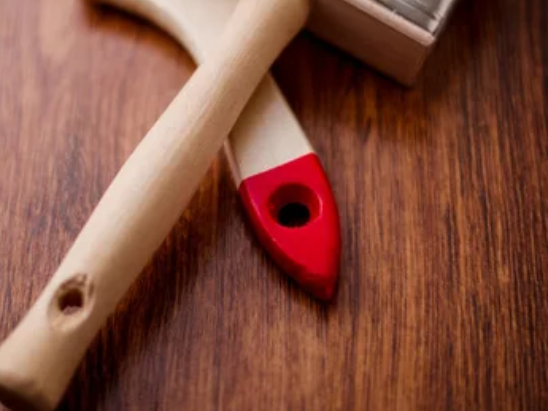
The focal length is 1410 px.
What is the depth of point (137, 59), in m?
0.450
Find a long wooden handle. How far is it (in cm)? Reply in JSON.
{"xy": [145, 202], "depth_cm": 37.9}
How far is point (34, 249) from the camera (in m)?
0.411
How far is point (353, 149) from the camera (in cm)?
43.0
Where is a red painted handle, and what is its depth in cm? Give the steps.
Position in the image: (297, 221)
Opposite edges: (277, 167), (328, 299)
Apparent size = sqrt((328 - 277)^2 + (299 - 167)^2) = 142 px
Real size: about 4.1 cm
Depth = focal length * real size / apparent size = 1410 * 4.1 / 142 = 40.7 cm
